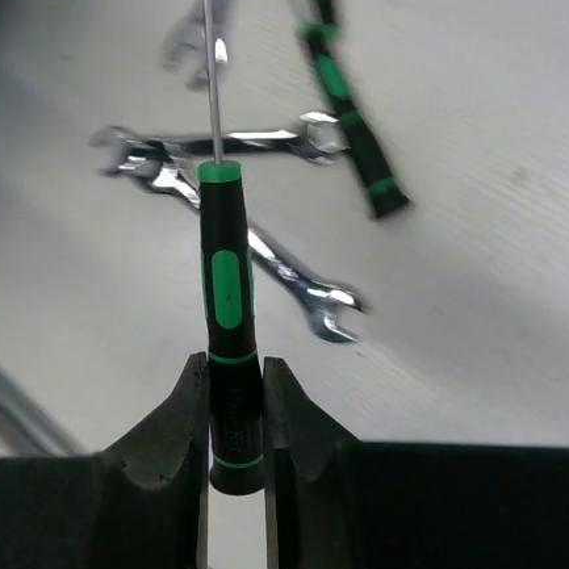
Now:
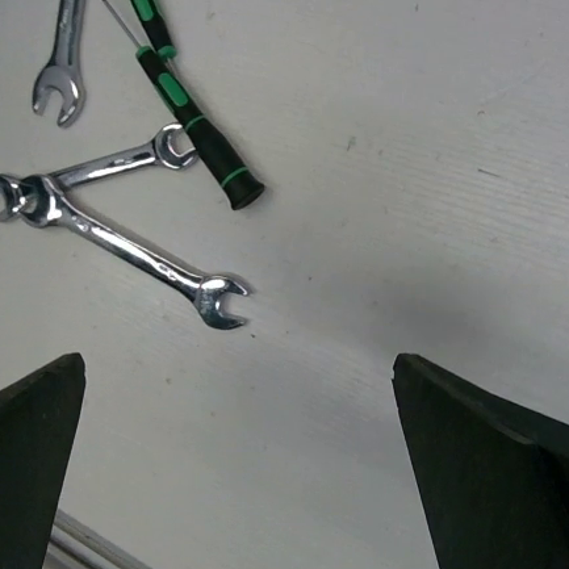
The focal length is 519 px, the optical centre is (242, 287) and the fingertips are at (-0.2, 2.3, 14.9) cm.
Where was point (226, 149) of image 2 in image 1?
[377, 154]
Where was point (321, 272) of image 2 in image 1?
[451, 306]
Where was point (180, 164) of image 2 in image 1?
[319, 159]
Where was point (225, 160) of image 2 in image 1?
[377, 167]
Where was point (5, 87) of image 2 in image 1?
[135, 32]
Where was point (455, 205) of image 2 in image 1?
out of view
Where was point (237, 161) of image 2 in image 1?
[385, 169]
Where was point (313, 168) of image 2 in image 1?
[469, 193]
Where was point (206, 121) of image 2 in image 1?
[360, 119]
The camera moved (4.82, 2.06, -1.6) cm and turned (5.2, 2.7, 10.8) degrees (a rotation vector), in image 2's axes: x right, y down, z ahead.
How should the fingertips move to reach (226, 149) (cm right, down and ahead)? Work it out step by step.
In image 1: (377, 154)
Lens distortion: small
Corrected for the turn = (377, 154) rotated by (-5.2, -2.7, -10.8) degrees = (327, 184)
Parallax in x = 327 - 226 = 101 px
Pixels from centre = 327 - 242 = 85 px
Depth = (focal length × move right - pixels from centre × move ahead) / parallax = (519 × 4.82 - 85 × (-1.6)) / 101 = (2501.58 - (-136)) / 101 = 2637.58 / 101 = 26.1 cm
Right of the camera = (x - centre x) × depth / focal length = (226 - 242) × 26.1 / 519 = -0.8 cm
Down from the camera = (y - centre y) × depth / focal length = (149 - 287) × 26.1 / 519 = -6.9 cm
Offset = (right, down, depth) - fingertips = (-0.8, -6.9, 26.1) - (-0.2, 2.3, 14.9) = (-0.6, -9.2, 11.2) cm
Between the fingers? no
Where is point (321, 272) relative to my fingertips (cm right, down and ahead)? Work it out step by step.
In image 1: (451, 306)
Lens distortion: small
Corrected for the turn = (451, 306) rotated by (-5.2, -2.7, -10.8) degrees = (428, 316)
Parallax in x = 428 - 321 = 107 px
Pixels from centre = 428 - 242 = 186 px
Depth = (focal length × move right - pixels from centre × move ahead) / parallax = (519 × 4.82 - 186 × (-1.6)) / 107 = (2501.58 - (-297.6)) / 107 = 2799.18 / 107 = 26.2 cm
Right of the camera = (x - centre x) × depth / focal length = (321 - 242) × 26.2 / 519 = 4.0 cm
Down from the camera = (y - centre y) × depth / focal length = (272 - 287) × 26.2 / 519 = -0.8 cm
Offset = (right, down, depth) - fingertips = (4.0, -0.8, 26.2) - (-0.2, 2.3, 14.9) = (4.2, -3.1, 11.3) cm
Between the fingers? no
